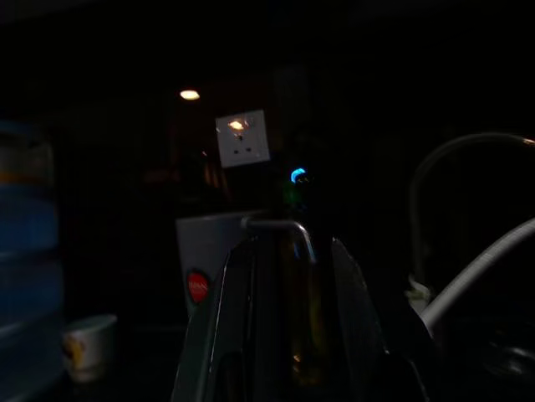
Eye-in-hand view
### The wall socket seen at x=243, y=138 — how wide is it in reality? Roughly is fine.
8 cm.

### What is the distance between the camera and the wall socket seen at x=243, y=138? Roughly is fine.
54 cm.

